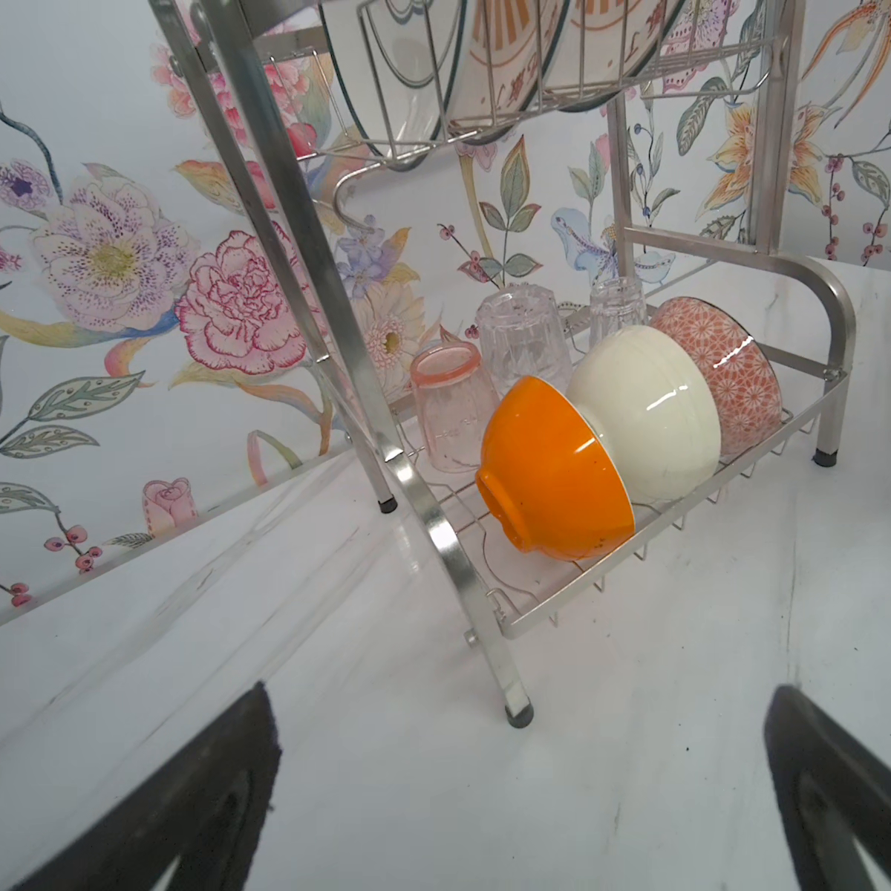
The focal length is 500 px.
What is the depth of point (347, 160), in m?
0.51
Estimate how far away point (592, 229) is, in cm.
70.5
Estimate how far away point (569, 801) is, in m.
0.26
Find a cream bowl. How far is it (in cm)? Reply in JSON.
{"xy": [649, 410], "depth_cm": 29.1}
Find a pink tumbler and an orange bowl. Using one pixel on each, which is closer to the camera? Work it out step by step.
Pink tumbler: pixel (449, 410), depth ≈ 38.2 cm
Orange bowl: pixel (549, 477), depth ≈ 26.8 cm
Compare the depths: 26.8 < 38.2
Closer to the camera: orange bowl
